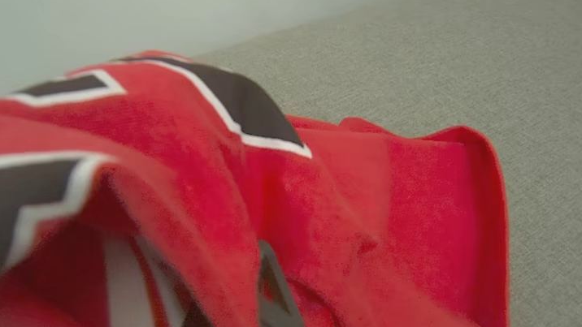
- From the camera, how far is pixel x=179, y=21?
- ~436 millimeters
- Pixel x=275, y=2 and pixel x=565, y=115: which one is nearer to the camera?
- pixel x=565, y=115
- I'm trying to figure out if pixel x=477, y=58 or pixel x=549, y=116 is closer to the camera. Which?
- pixel x=549, y=116
- Give the depth of pixel x=505, y=56 relative to the camera.
- ~300 millimeters
- Estimate how far from the lens pixel x=540, y=109 is.
- ~258 millimeters
- How far is pixel x=549, y=116 away from pixel x=179, y=21?
- ~345 millimeters
